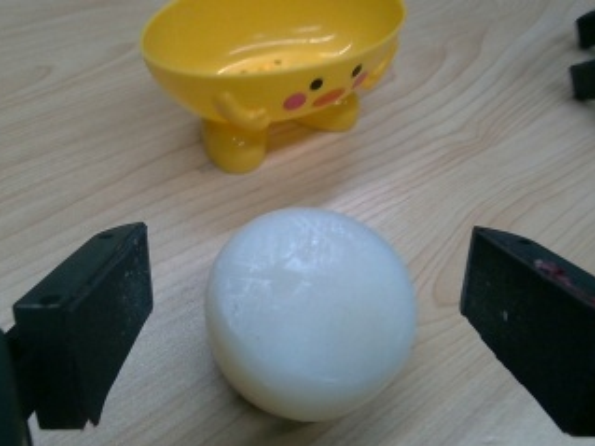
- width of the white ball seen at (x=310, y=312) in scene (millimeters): 61
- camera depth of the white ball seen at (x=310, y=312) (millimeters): 113
